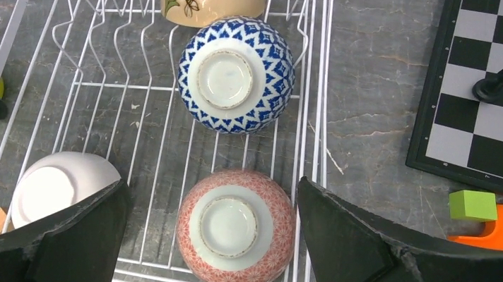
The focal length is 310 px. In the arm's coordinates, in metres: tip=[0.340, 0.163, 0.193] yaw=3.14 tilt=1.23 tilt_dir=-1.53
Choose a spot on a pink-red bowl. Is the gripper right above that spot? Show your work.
Pink-red bowl: at (234, 228)
Going straight down, the gripper lands at: (231, 213)
Error right in the image ~ 0.002 m
Error up in the image ~ -0.011 m
Image right, in the arm's axes = (cos(yaw), sin(yaw)) = (cos(3.14), sin(3.14)) = (-1.000, 0.002)
Image up, in the arm's axes = (-sin(yaw), cos(yaw)) = (-0.002, -1.000)
Move = error right * image right + error up * image up = 0.002 * (-1.000, 0.002) + (-0.011) * (-0.002, -1.000) = (-0.002, 0.011) m
Goal = tip + move = (0.340, 0.163) + (-0.002, 0.011) = (0.338, 0.174) m
Distance to move = sqrt((-0.002)**2 + 0.011**2) = 0.011 m
Lined up (within 0.02 m)? 0.011 < 0.02, so yes
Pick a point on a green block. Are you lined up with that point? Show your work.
Green block: at (472, 205)
Going straight down, the gripper lands at: (231, 213)
Error right in the image ~ 0.211 m
Error up in the image ~ 0.009 m
Image right, in the arm's axes = (cos(yaw), sin(yaw)) = (cos(3.14), sin(3.14)) = (-1.000, 0.002)
Image up, in the arm's axes = (-sin(yaw), cos(yaw)) = (-0.002, -1.000)
Move = error right * image right + error up * image up = 0.211 * (-1.000, 0.002) + 0.009 * (-0.002, -1.000) = (-0.211, -0.009) m
Goal = tip + move = (0.340, 0.163) + (-0.211, -0.009) = (0.129, 0.154) m
Distance to move = sqrt((-0.211)**2 + (-0.009)**2) = 0.211 m
Lined up (within 0.02 m)? 0.211 >= 0.02, so no
